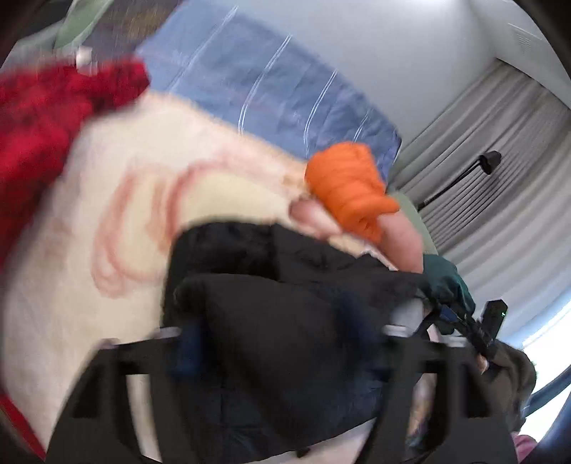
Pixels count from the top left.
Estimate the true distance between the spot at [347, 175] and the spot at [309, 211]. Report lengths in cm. Best guess: 16.0cm.
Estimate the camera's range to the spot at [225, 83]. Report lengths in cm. Maybe 74.5cm.
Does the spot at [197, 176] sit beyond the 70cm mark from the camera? No
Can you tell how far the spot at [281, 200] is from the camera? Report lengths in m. I'd say 0.494m.
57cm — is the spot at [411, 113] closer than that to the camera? No
